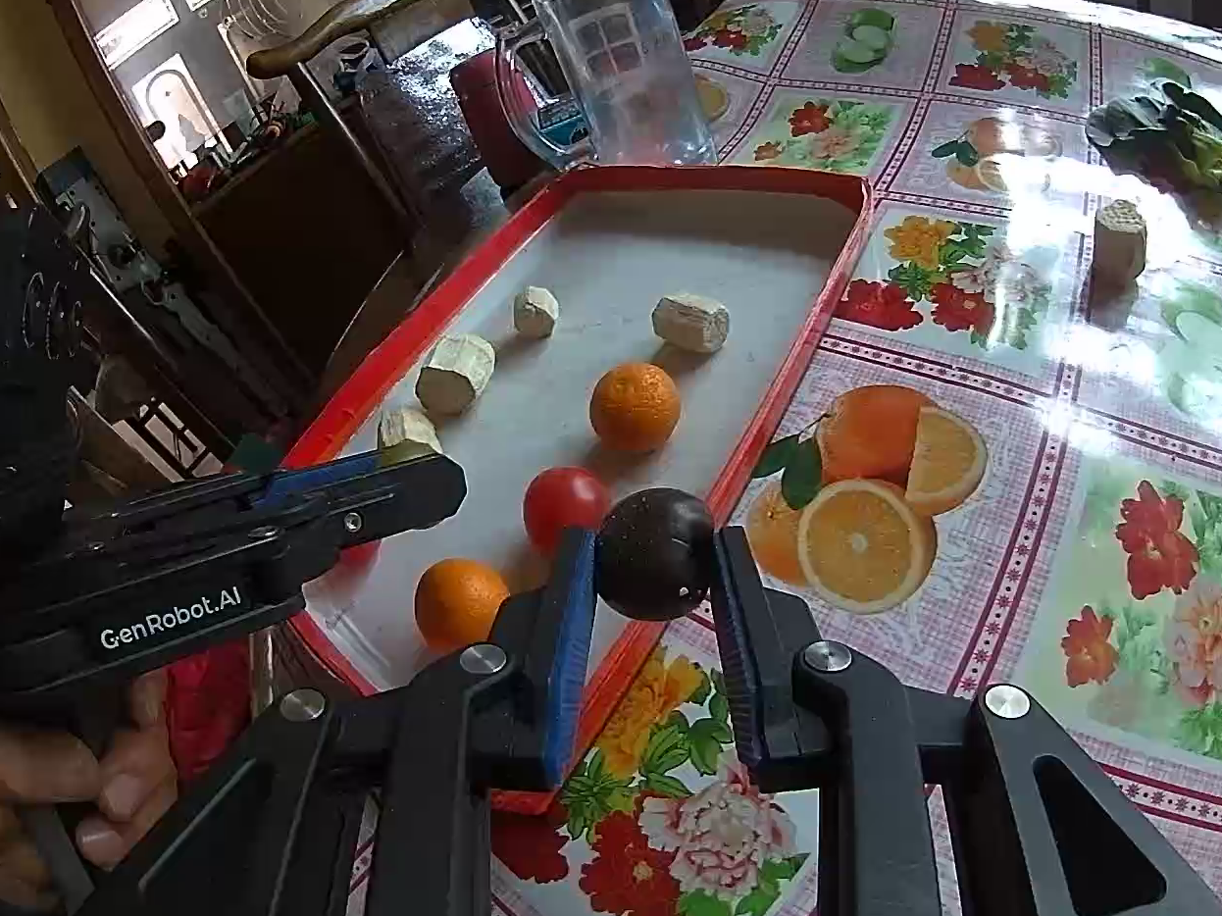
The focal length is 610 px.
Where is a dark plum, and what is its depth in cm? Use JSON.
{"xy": [654, 552], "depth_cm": 11.1}
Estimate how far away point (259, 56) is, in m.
0.542
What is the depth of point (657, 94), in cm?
34.4
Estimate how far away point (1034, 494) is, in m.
0.169
